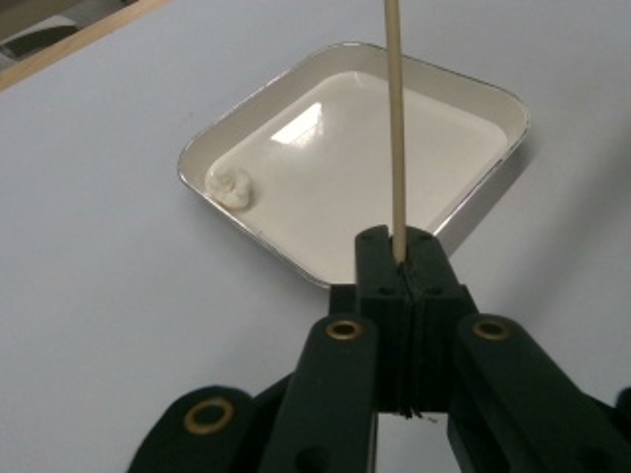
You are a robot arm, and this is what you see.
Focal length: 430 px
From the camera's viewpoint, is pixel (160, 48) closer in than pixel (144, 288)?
no
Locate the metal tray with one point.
(440, 156)
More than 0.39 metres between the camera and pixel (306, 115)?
no
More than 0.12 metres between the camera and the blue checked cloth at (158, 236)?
blue checked cloth not found
